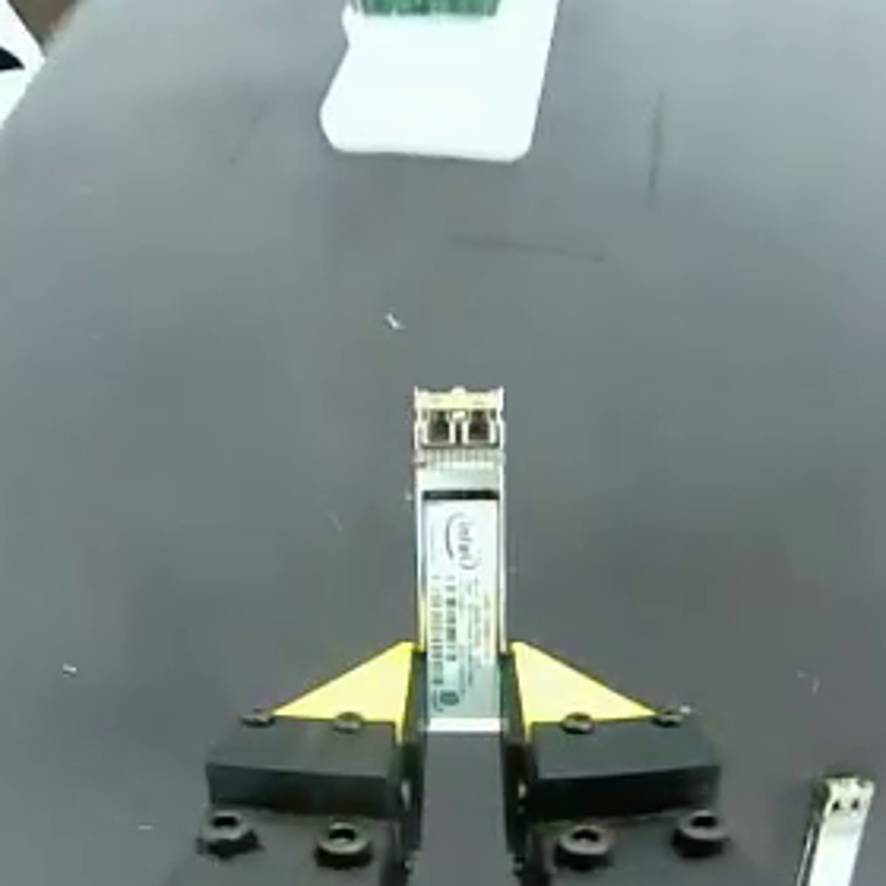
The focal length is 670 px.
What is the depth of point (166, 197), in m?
0.245
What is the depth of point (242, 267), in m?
0.228
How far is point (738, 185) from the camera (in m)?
0.217
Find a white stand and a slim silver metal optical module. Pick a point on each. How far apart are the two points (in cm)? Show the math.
White stand: at (441, 87), depth: about 24.1 cm
Slim silver metal optical module: at (463, 536), depth: about 10.6 cm
Difference across the image: about 14.5 cm
Depth difference = 24.1 - 10.6 = 13.5 cm
Total distance = sqrt(difference across the image^2 + depth difference^2) = sqrt(14.5^2 + 13.5^2) = 19.8 cm
